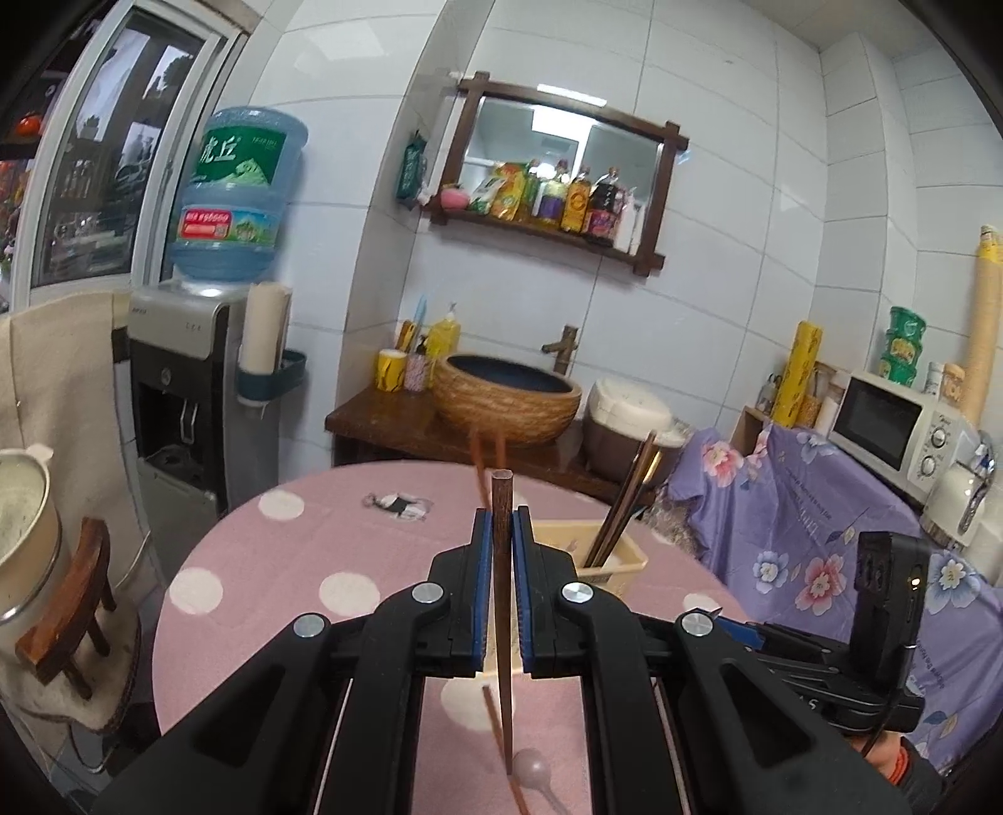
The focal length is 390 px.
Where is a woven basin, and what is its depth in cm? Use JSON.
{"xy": [493, 394], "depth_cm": 82.6}
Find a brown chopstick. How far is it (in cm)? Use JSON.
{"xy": [489, 697], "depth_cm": 29.8}
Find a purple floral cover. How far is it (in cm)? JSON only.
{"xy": [778, 519], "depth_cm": 88.6}
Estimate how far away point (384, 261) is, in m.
0.937
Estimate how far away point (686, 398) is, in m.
1.258
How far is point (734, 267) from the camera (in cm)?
109.4
